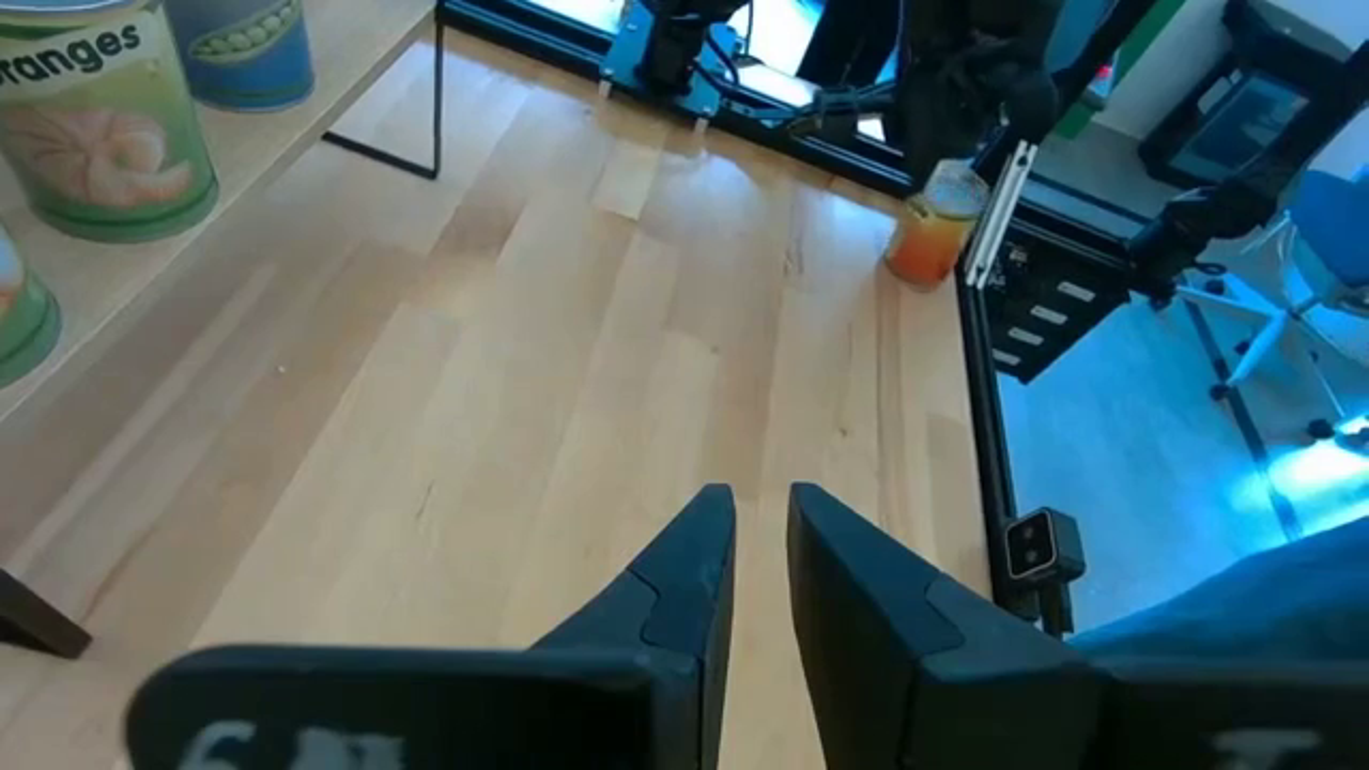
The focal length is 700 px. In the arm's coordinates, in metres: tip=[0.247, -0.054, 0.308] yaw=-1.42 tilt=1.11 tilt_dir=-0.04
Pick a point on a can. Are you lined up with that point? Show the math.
Can: at (105, 118)
Going straight down, the gripper lands: below the picture
Gap right in the picture ~ -0.200 m
Gap up in the picture ~ 0.182 m
Picture right, in the arm's axes = (cos(yaw), sin(yaw)) = (cos(-1.42), sin(-1.42)) = (0.150, -0.989)
Picture up, in the arm's axes = (-sin(yaw), cos(yaw)) = (0.989, 0.150)
Move = gap right * picture right + gap up * picture up = -0.200 * (0.150, -0.989) + 0.182 * (0.989, 0.150) = (0.150, 0.225) m
Target = tip + move = (0.247, -0.054) + (0.150, 0.225) = (0.397, 0.171) m
Length of the move = sqrt(0.150**2 + 0.225**2) = 0.270 m
Lined up (within 0.02 m)? 0.270 >= 0.02, so no
